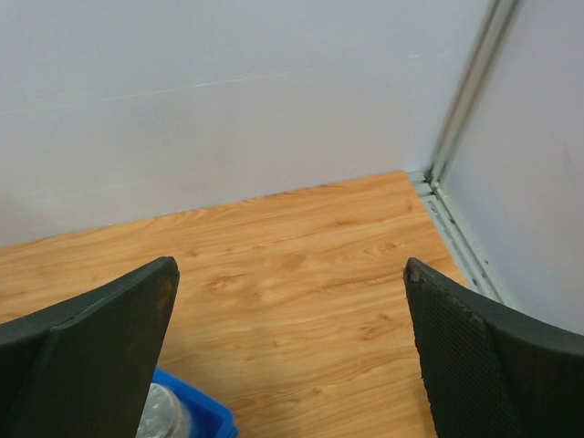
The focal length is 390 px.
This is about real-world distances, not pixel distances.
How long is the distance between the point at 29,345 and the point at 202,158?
21.18 inches

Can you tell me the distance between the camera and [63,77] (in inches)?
17.71

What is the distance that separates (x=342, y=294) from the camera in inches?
22.88

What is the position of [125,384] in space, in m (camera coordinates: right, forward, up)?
(-0.047, 0.111, -0.047)

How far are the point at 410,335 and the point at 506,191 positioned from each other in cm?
25.9

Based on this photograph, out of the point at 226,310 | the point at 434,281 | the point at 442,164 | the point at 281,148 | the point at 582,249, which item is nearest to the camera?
the point at 434,281

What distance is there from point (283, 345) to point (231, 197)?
26.7 cm

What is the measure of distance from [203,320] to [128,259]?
0.166 m

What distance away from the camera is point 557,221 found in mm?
492

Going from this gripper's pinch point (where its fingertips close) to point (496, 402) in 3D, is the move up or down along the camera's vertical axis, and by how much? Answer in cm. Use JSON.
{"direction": "down", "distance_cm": 1.8}

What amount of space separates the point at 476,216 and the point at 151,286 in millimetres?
649

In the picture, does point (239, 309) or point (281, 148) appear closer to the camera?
point (239, 309)

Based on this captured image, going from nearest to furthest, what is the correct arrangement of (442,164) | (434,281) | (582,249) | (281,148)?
(434,281) < (582,249) < (281,148) < (442,164)

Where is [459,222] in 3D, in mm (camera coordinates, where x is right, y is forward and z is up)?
(303, 701, -6)

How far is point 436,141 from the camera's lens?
69.0cm

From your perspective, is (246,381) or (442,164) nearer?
(246,381)

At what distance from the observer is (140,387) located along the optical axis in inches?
4.77

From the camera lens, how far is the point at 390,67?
54.3cm

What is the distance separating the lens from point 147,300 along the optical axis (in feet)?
0.412

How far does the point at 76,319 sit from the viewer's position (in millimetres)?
90

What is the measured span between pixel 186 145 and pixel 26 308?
0.332 meters

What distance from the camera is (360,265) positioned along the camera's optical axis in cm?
61.0

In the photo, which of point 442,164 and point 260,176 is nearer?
point 260,176

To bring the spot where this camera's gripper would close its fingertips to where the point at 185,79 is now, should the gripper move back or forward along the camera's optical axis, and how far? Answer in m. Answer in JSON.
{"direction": "forward", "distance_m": 0.338}

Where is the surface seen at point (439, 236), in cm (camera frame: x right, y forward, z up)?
(24.2, 63.8, -2.9)

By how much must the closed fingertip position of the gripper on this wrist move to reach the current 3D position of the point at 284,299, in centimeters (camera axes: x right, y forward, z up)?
(-0.9, 42.8, -10.0)

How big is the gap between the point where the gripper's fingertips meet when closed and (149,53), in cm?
40.1
